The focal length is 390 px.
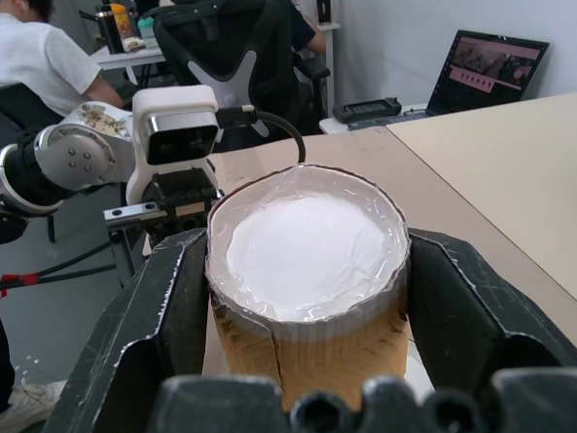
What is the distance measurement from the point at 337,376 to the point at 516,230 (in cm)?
39.2

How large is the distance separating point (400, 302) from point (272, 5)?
1390 mm

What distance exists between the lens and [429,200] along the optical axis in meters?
0.468

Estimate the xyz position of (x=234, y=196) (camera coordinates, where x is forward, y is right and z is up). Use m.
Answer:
(0.111, -0.016, 0.006)

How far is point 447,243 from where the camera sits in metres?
0.083

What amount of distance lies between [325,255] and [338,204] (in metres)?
0.020

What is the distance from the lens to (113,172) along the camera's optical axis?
0.321m

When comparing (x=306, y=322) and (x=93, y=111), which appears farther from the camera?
(x=93, y=111)

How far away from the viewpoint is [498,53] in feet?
2.964

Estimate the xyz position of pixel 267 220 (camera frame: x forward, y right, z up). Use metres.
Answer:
(0.107, -0.006, -0.001)

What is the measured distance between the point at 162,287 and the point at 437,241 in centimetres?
5.8

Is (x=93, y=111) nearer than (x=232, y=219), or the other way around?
(x=232, y=219)

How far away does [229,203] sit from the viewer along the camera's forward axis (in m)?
0.109

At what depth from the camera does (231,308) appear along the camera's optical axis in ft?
0.279

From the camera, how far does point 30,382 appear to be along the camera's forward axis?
1.008 meters

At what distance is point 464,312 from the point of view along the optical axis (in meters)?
0.068

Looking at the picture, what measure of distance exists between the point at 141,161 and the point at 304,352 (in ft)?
0.654

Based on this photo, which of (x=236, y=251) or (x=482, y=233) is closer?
(x=236, y=251)

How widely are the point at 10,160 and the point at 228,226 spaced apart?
0.305 m

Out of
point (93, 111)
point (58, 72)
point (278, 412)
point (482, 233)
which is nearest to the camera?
point (278, 412)

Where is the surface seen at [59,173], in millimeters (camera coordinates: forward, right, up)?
(304, -187, 35)

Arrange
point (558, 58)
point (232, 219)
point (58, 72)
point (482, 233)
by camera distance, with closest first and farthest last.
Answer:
1. point (232, 219)
2. point (482, 233)
3. point (558, 58)
4. point (58, 72)

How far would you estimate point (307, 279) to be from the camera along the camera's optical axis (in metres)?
0.089
